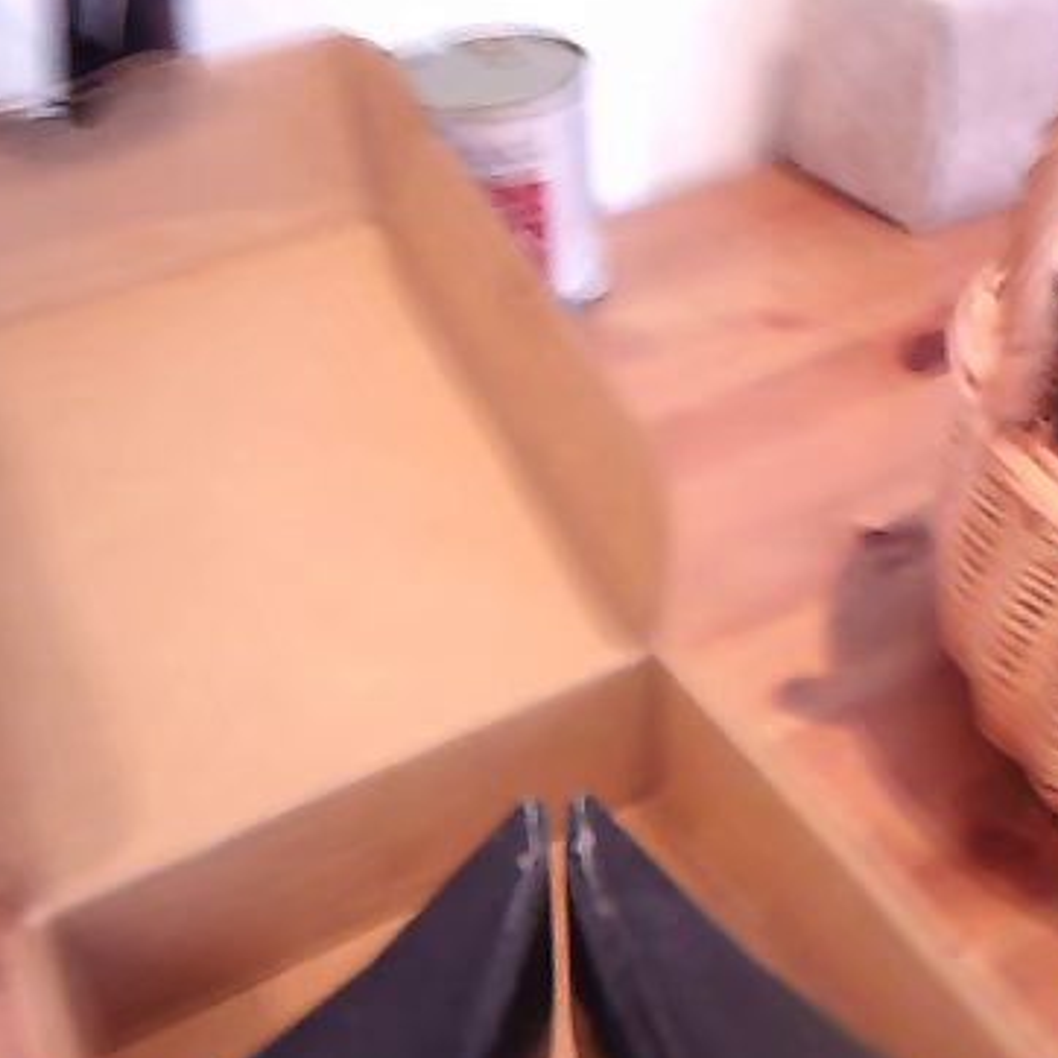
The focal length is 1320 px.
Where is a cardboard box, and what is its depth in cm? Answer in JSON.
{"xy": [241, 530], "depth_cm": 39.8}
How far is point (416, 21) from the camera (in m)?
0.648
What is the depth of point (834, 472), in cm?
54.9
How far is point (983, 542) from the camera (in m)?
0.376
